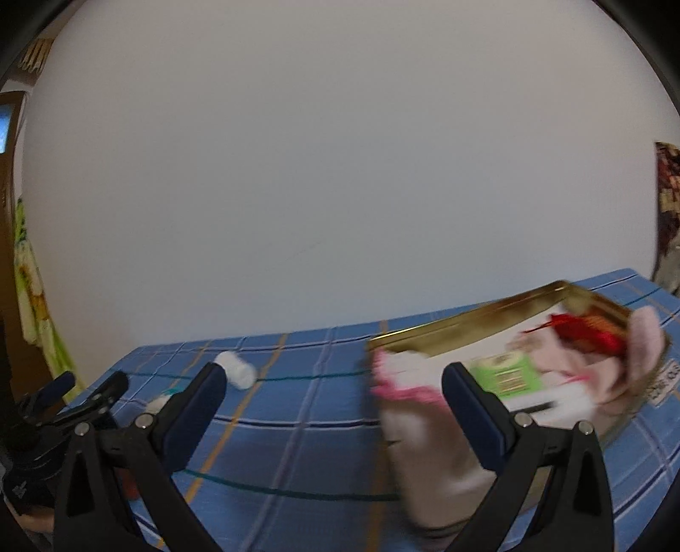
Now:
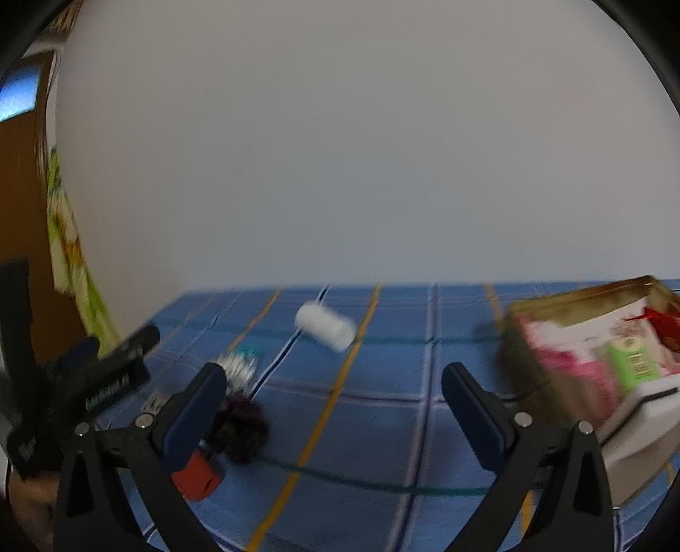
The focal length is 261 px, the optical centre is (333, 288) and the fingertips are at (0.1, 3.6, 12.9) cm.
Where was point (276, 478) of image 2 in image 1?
[187, 481]
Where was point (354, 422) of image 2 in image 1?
[244, 441]
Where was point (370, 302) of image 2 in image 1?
[277, 346]
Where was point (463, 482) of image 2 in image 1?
[318, 488]
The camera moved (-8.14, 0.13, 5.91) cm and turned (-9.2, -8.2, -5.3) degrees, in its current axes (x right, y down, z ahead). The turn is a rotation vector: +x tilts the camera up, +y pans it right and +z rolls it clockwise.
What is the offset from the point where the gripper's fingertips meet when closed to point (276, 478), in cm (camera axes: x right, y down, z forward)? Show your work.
Match in image 1: (187, 481)
Lens distortion: too large to triangulate
Estimated depth ≈ 14.6 cm
Right of the camera ≈ -4.1 cm
Down from the camera ≈ 13.6 cm
From the fingertips = (right, down, depth) - fingertips = (-4.1, 13.6, 14.6) - (0.1, 3.6, 12.9) = (-4.2, 10.0, 1.7) cm
Between the fingers? no
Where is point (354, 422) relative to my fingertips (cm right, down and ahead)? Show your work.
Match in image 1: (244, 441)
Lens distortion: too large to triangulate
Estimated depth ≈ 18.3 cm
Right of the camera ≈ 1.6 cm
Down from the camera ≈ 10.4 cm
From the fingertips = (right, down, depth) - fingertips = (1.6, 10.4, 18.3) - (0.1, 3.6, 12.9) = (1.5, 6.8, 5.4) cm
Between the fingers? no
